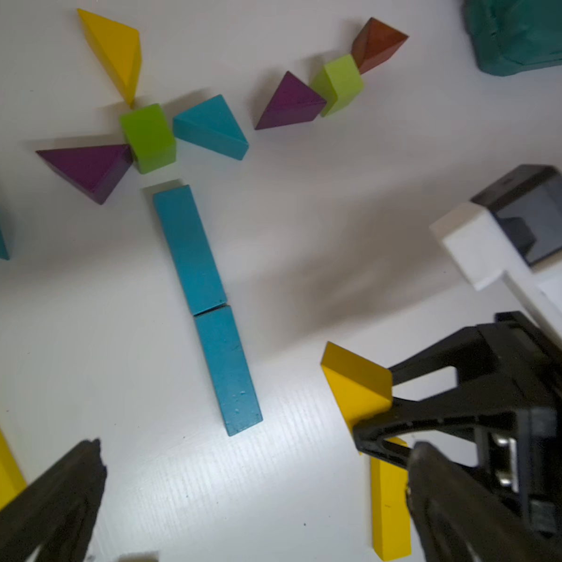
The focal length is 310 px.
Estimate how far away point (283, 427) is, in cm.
26.3
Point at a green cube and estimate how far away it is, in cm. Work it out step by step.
Location: (147, 136)
Opposite edges: (129, 145), (171, 129)
Size in the image = √((171 - 129)² + (145 - 129)²) = 45 px
Physical size ≈ 3.1 cm
Distance from the camera = focal length × physical size / size in the image = 310 × 3.1 / 45 = 21.4 cm
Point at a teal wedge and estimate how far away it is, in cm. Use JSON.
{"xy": [211, 126], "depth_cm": 23.2}
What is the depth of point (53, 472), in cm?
7.9
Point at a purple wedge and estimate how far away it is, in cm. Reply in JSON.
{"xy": [90, 168], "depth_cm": 20.8}
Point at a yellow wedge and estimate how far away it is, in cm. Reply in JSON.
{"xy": [114, 48], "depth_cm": 21.8}
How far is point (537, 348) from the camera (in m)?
0.150
